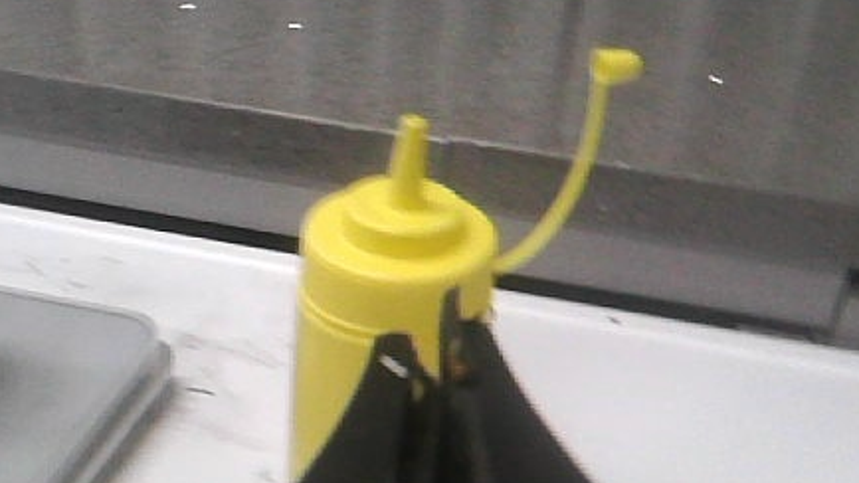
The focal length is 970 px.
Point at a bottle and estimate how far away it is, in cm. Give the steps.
Location: (394, 240)
Edges: (363, 180), (491, 288)
Span in pixels = √((491 − 363)² + (288 − 180)²) = 167 px
Real span ≈ 5.4 cm
Distance from the camera = focal length × real span ÷ span in pixels = 970 × 5.4 ÷ 167 = 31.4 cm
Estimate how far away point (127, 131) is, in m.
0.579
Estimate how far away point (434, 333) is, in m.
0.288
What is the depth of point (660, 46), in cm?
71.1
